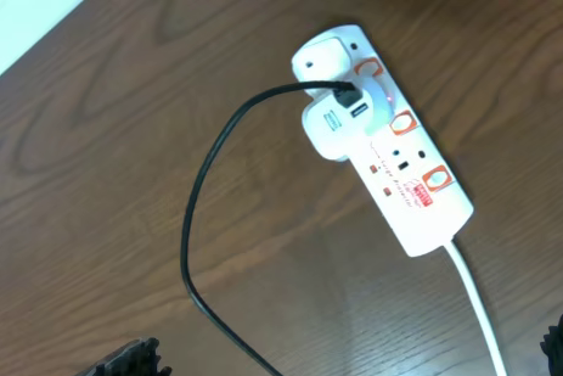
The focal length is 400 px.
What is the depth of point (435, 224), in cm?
31.7
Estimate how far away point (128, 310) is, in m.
0.426
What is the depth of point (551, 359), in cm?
9.3
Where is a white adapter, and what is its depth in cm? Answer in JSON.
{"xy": [362, 127], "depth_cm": 29.6}
